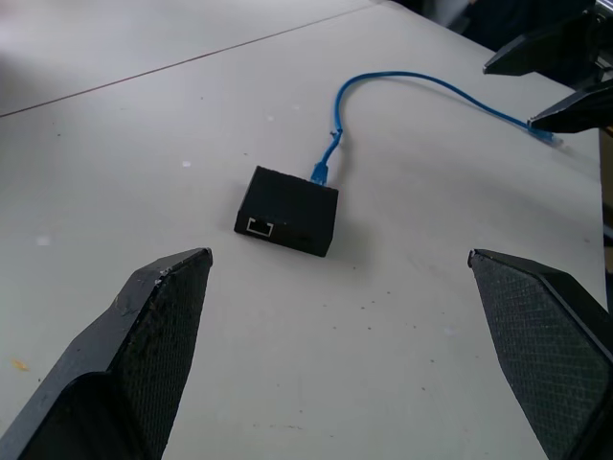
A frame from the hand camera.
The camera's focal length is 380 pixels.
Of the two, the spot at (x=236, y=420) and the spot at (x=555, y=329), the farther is the spot at (x=236, y=420).
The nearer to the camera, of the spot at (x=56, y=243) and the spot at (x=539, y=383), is the spot at (x=539, y=383).
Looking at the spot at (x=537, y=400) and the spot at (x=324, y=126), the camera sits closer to the spot at (x=537, y=400).
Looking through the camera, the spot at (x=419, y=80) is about 45.5 cm away.
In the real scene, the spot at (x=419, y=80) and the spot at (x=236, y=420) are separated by 43.3 cm, point to point.
